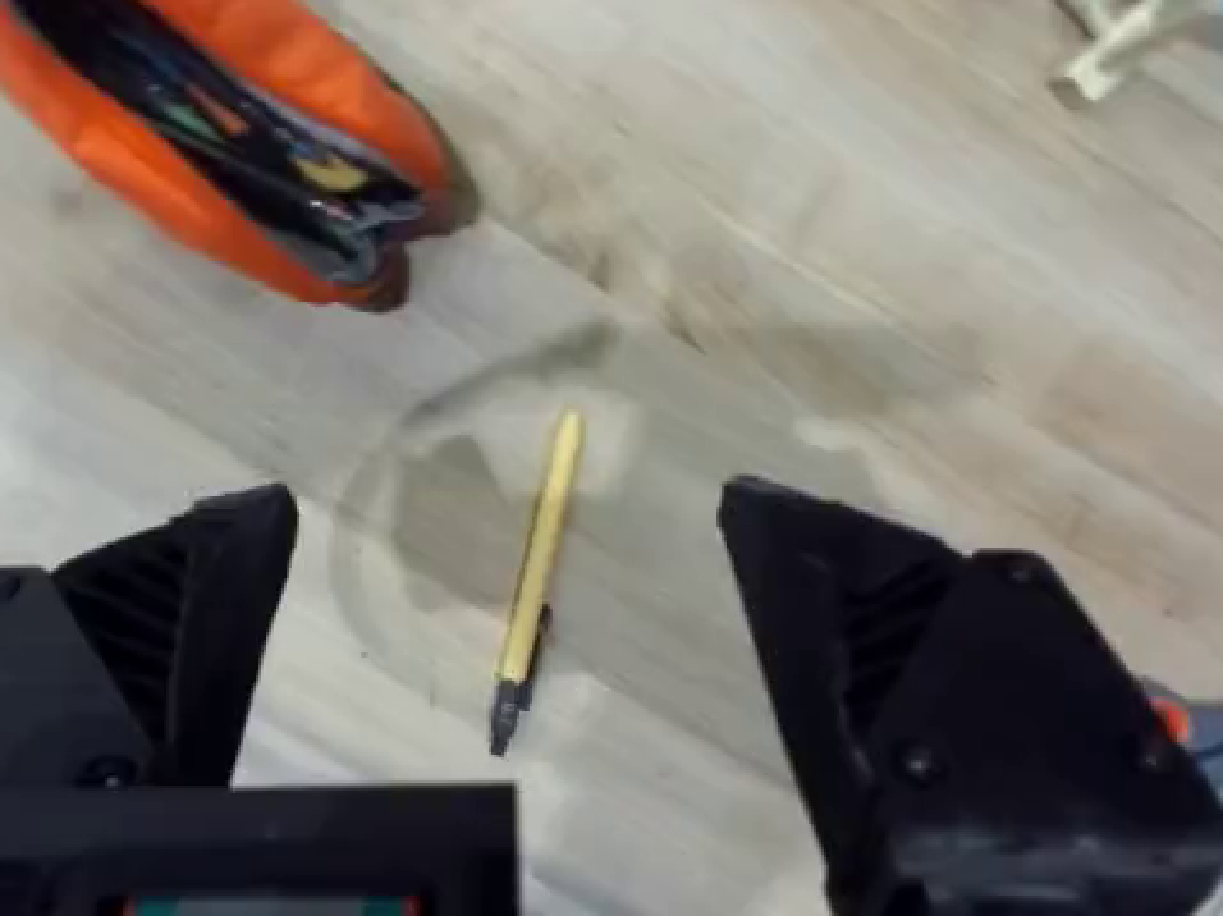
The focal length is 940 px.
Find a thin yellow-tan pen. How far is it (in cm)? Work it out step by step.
Position in the image: (528, 620)
Edge pixels: (497, 754), (577, 412)
Span in pixels = √((577 − 497)² + (754 − 412)²) = 351 px
True span ≈ 14.6 cm
Distance = focal length × true span ÷ span in pixels = 940 × 14.6 ÷ 351 = 39.1 cm
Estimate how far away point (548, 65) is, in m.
0.37
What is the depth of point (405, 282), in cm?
37.8
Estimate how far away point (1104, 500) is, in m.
0.38
